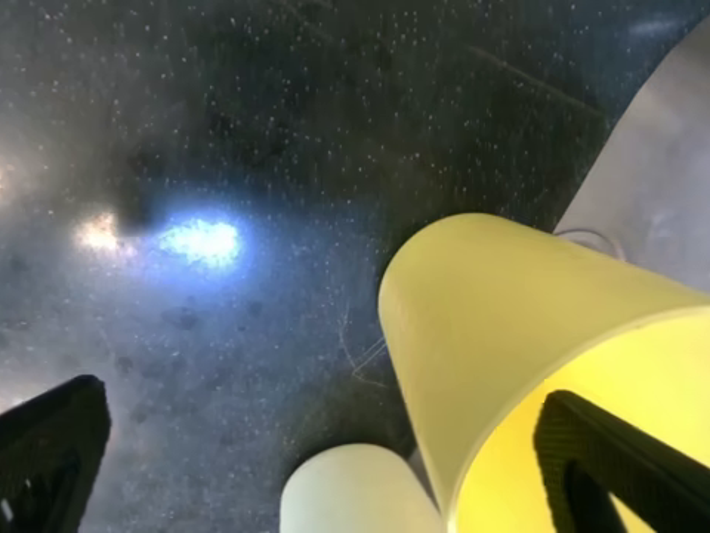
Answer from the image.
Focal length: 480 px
<question>Which lies at a shorter distance from the camera: pixel (395, 68) or pixel (558, 339)?</question>
<answer>The nearer one is pixel (558, 339).</answer>
<question>Need to know the nearer one: pixel (198, 378) or the yellow plastic cup at (531, 341).</question>
<answer>The yellow plastic cup at (531, 341) is nearer the lens.</answer>
<question>Which has more distance from the camera: pixel (255, 65) or pixel (545, 216)?</question>
<answer>Pixel (545, 216) lies farther out.</answer>
<question>Looking at this photo, what's the depth of pixel (5, 231)? Use cm.</question>
<answer>The depth is 12.5 cm.</answer>
<question>For this image, determine the depth of pixel (127, 446). Use cm.</question>
<answer>Its depth is about 16.4 cm.</answer>
